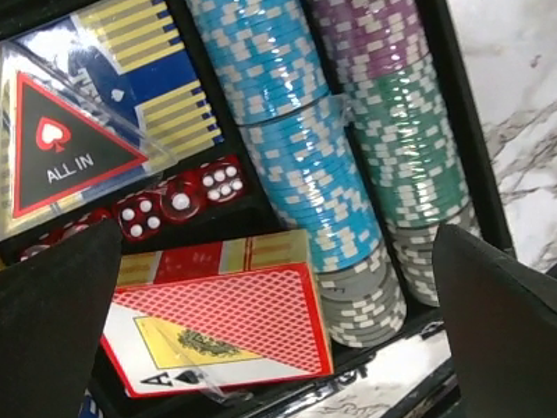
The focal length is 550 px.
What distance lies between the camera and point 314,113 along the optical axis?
0.203 meters

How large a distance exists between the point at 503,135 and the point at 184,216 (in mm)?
167

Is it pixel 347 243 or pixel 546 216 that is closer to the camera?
pixel 347 243

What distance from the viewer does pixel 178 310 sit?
0.710 feet

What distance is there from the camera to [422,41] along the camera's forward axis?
0.205 m

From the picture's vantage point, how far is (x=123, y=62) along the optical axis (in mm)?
199

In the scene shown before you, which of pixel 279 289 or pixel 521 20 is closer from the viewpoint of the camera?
pixel 279 289

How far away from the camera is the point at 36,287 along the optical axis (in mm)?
104

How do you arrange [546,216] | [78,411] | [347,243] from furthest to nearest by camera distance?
[546,216] → [347,243] → [78,411]

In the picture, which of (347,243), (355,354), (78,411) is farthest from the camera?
(355,354)

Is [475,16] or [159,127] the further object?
[475,16]

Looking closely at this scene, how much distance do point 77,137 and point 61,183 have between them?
18mm

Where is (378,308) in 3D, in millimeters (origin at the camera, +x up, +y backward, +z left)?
(-43, -238, -43)

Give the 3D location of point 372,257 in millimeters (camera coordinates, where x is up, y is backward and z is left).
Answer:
(-20, -229, -39)

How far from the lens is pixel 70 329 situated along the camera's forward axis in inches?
4.69

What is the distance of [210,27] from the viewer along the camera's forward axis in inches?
7.51

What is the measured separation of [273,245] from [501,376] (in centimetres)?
12.3

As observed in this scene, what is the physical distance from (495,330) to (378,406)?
23.1cm

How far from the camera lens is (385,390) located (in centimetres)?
31.2

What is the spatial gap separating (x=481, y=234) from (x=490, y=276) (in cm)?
15.1

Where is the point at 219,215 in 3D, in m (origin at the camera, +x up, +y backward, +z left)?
(-0.002, -0.232, 0.025)

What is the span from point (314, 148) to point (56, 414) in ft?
0.414

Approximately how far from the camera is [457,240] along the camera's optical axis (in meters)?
0.127
